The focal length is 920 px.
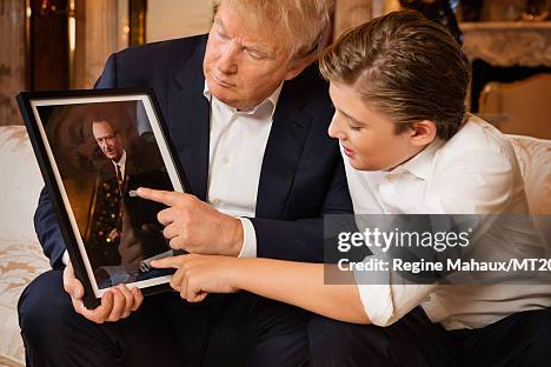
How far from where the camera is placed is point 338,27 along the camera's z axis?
792cm

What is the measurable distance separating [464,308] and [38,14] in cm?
582

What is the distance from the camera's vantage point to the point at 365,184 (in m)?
1.80

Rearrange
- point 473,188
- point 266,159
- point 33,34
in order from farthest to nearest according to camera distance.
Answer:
point 33,34 > point 266,159 > point 473,188

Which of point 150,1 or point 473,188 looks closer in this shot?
point 473,188

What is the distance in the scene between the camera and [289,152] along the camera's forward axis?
74.9 inches

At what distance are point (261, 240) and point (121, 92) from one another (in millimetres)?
385

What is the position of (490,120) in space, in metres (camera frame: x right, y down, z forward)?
(1.08, -0.32, 4.64)

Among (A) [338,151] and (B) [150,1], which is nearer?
(A) [338,151]

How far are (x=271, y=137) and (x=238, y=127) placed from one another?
76 millimetres

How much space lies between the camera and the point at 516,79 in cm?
859

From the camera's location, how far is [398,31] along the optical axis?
5.18 feet

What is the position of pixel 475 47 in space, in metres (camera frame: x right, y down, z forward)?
(1.85, -1.26, 8.53)

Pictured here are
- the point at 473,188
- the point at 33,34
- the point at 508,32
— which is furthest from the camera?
the point at 508,32

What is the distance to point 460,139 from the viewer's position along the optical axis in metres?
1.62

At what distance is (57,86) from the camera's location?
23.6 feet

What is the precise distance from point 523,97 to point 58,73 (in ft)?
12.3

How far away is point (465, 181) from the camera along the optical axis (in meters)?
1.55

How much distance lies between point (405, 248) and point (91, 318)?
0.56 meters

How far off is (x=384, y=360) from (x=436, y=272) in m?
0.18

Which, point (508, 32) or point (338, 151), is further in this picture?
point (508, 32)

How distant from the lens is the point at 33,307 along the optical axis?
1.66 m

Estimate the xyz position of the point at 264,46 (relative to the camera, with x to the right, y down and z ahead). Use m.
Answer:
(-0.02, -0.26, 1.75)
